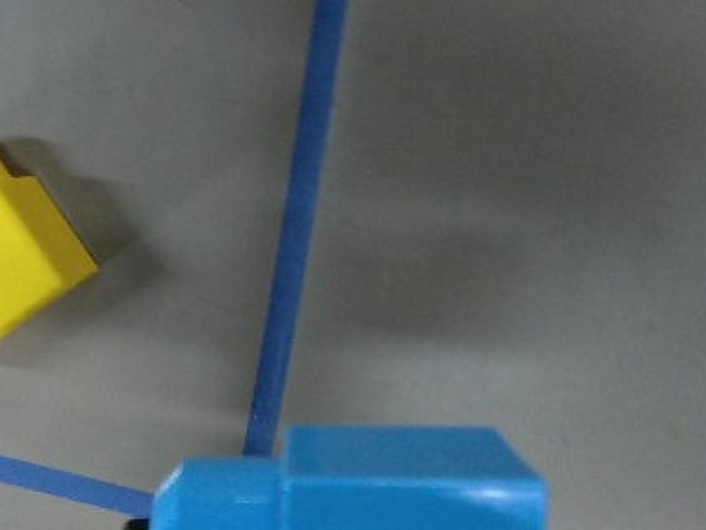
Question: Give the depth of the spot at pixel (156, 95) relative to the camera. Answer in cm. Leave out the unit.
Answer: 26.6

Question: Quick one: depth of the spot at pixel (470, 501)? Answer in cm. Leave out the unit.
Answer: 12.3

Question: What distance separates the spot at pixel (347, 414) from the camera? Answer in cm. Leave out the unit.
Answer: 28.1

